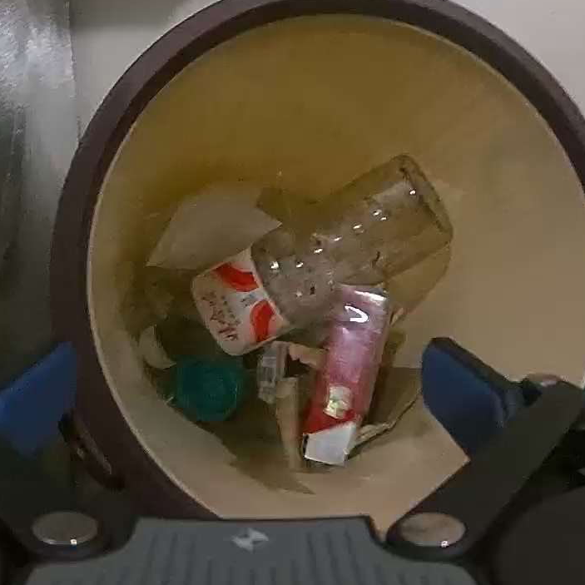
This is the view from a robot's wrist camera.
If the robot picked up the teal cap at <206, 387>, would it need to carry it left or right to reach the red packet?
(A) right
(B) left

(A)

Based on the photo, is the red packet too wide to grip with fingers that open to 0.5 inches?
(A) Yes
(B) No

(A)

